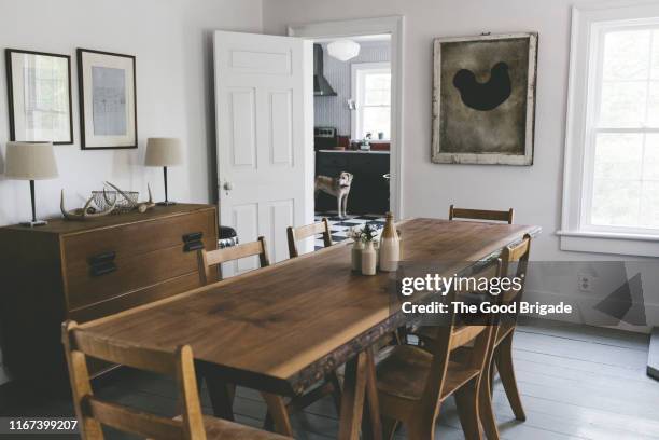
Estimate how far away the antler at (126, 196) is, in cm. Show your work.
Edges: (105, 184), (150, 187)
Real span ≈ 28.5 cm
Apparent span = √((150 − 105)² + (187 − 184)²) = 45 px
Focal length ≈ 630 px
Distance = focal length × real span / apparent span = 630 × 28.5 / 45 = 399.0 cm
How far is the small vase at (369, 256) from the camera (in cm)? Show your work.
Edges: (369, 241), (369, 275)
Real span ≈ 14.1 cm
Apparent span = 275 − 241 = 34 px
Distance = focal length × real span / apparent span = 630 × 14.1 / 34 = 261.3 cm
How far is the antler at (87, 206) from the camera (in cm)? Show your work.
Edges: (60, 198), (115, 208)
Real span ≈ 32.4 cm
Apparent span = √((115 − 60)² + (208 − 198)²) = 56 px
Distance = focal length × real span / apparent span = 630 × 32.4 / 56 = 364.5 cm
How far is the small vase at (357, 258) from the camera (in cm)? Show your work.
Edges: (357, 240), (356, 272)
Real span ≈ 13.8 cm
Apparent span = √((357 − 356)² + (272 − 240)²) = 32 px
Distance = focal length × real span / apparent span = 630 × 13.8 / 32 = 271.7 cm
